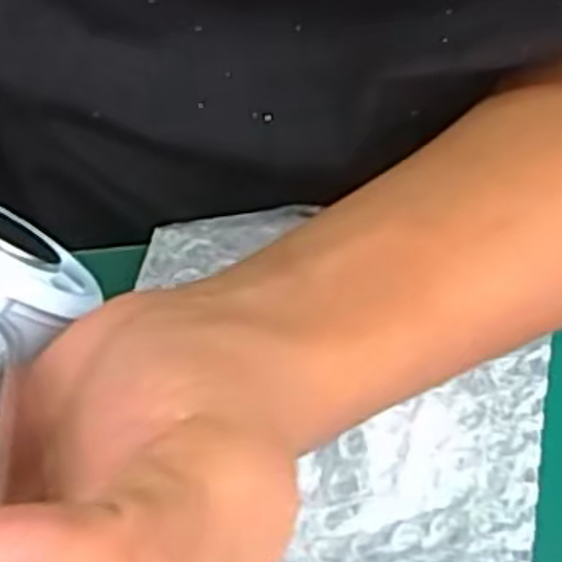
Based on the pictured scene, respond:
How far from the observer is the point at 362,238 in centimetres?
20.5

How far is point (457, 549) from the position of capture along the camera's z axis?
24.0 cm

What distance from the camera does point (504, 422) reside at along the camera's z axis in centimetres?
26.0

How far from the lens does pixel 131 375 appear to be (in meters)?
0.147

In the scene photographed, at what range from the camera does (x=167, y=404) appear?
0.435 ft

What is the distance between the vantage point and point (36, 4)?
10.36 inches

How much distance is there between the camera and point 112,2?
25.7 cm

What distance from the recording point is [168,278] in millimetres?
272

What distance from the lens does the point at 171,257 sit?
27.5 cm
